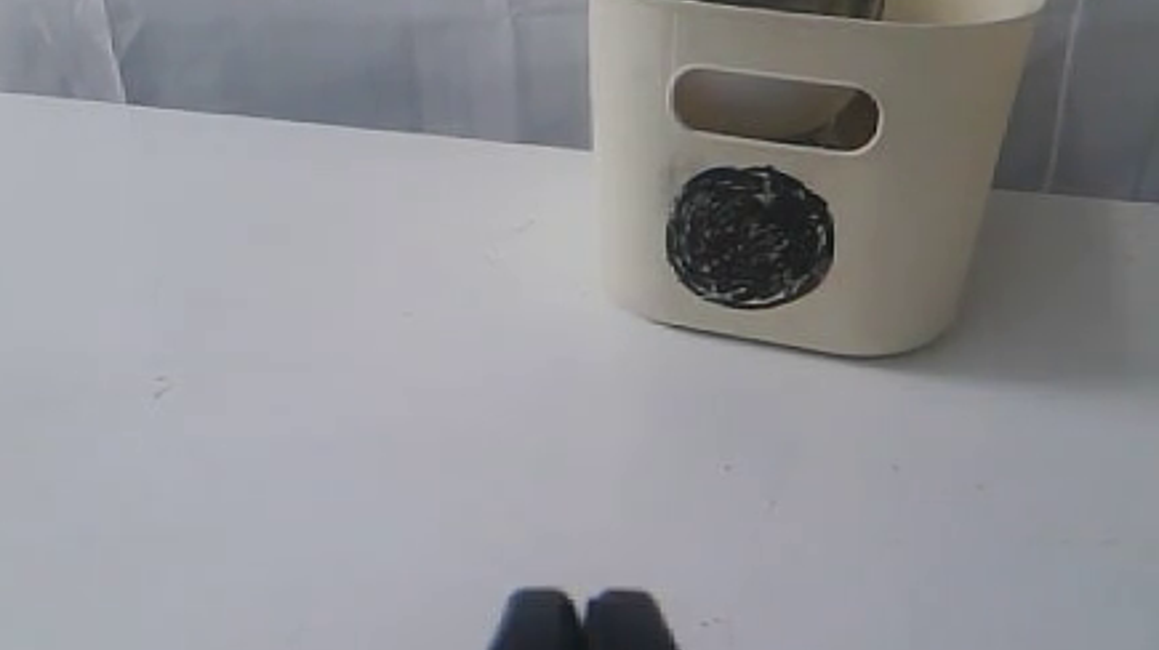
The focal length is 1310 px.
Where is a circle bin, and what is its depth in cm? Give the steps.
Pixel: (755, 227)
Opposite edges: (592, 95), (1003, 133)
Size in pixels = √((1003 − 592)² + (133 − 95)²) = 413 px
Actual size ≈ 17.9 cm
Distance = focal length × actual size / size in pixels = 1310 × 17.9 / 413 = 56.8 cm
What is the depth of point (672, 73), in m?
0.553
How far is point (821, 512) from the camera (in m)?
0.487
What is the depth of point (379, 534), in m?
0.466
